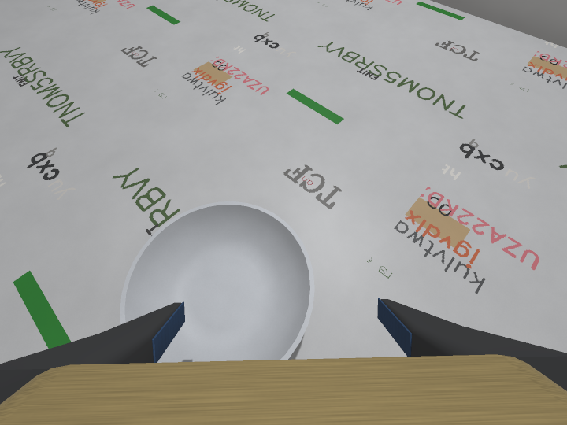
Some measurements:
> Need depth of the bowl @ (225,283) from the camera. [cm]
About 19.7 cm from the camera.
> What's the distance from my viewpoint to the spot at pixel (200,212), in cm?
Looks like 20.2 cm.
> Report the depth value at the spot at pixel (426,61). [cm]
Roughly 34.6 cm.
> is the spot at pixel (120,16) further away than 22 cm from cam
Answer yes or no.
yes
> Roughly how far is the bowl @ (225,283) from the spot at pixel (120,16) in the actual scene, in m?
~0.482 m
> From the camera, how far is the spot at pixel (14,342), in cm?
Looks like 18.1 cm.
